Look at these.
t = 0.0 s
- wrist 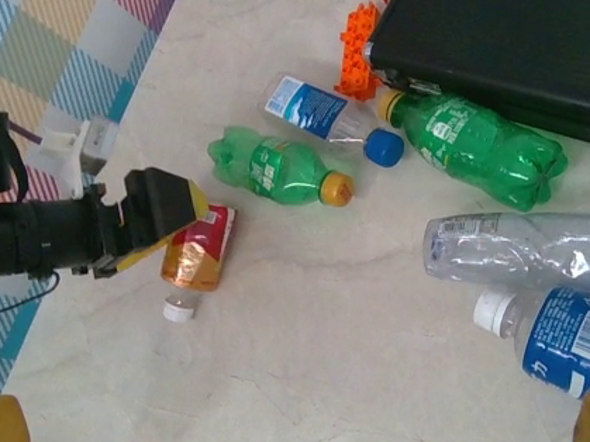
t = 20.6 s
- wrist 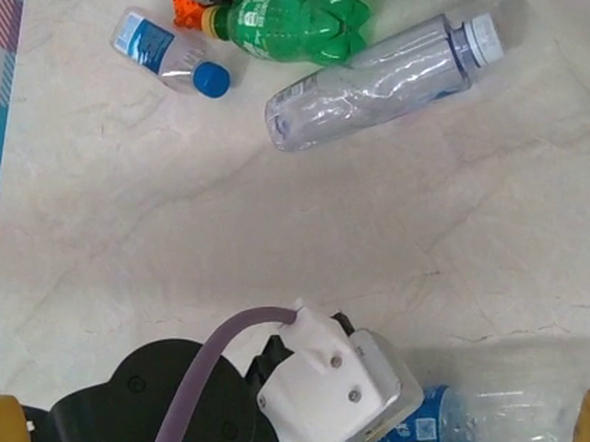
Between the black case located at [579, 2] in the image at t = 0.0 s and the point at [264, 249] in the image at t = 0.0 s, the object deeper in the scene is the point at [264, 249] in the image at t = 0.0 s.
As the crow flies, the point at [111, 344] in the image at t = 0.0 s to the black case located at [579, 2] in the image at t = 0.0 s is 56 cm.
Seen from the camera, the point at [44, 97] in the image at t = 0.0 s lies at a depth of 73 cm.
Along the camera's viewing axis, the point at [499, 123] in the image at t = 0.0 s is 42 cm out.
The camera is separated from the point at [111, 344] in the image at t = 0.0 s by 63 cm.
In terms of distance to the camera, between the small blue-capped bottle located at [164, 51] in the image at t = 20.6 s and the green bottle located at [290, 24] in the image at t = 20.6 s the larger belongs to the small blue-capped bottle.
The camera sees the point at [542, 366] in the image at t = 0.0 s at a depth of 35 cm.
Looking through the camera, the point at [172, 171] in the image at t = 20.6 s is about 56 cm away.
